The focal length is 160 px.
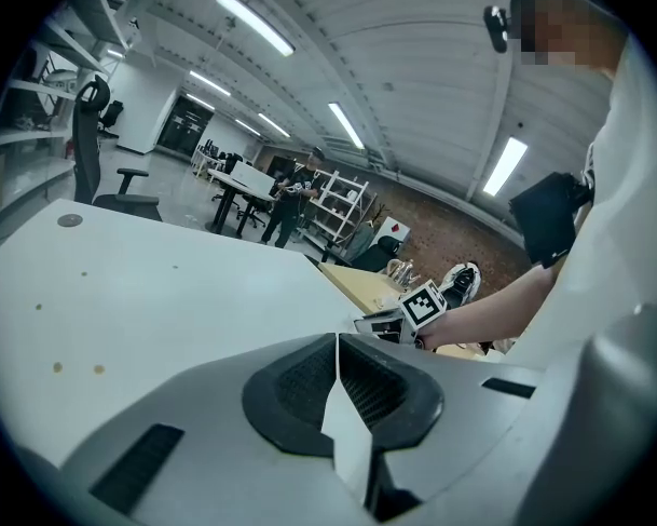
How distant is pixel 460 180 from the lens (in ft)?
8.03

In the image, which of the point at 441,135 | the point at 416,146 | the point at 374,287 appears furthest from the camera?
the point at 416,146

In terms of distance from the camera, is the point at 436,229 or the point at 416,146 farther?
the point at 436,229

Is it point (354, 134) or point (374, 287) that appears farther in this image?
point (354, 134)

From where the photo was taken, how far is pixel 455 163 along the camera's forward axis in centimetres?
209.9

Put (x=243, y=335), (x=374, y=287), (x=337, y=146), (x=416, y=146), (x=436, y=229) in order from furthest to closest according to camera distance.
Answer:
(x=337, y=146)
(x=436, y=229)
(x=416, y=146)
(x=374, y=287)
(x=243, y=335)

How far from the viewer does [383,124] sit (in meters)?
2.31

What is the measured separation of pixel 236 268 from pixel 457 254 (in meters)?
3.79

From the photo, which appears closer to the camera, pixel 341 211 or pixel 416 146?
pixel 416 146

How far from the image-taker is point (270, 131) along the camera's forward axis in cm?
422.1

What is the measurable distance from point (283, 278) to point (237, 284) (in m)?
0.14

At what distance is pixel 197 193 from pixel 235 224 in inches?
56.34

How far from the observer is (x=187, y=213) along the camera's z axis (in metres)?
1.93

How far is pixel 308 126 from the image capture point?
3690 millimetres

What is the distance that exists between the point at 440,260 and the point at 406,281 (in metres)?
2.62

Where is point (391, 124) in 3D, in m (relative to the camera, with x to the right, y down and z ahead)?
(1.080, -2.413, 2.202)

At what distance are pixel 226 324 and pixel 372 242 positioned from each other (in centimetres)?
329.3

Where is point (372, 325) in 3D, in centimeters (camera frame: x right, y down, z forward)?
(9.5, 13.6, 33.5)

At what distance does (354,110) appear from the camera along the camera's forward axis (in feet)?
7.61

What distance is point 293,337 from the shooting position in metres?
0.27

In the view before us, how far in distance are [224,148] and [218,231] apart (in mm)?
4563

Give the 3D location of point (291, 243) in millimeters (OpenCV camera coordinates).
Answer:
(-777, -410, 3402)

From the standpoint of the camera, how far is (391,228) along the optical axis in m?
3.11
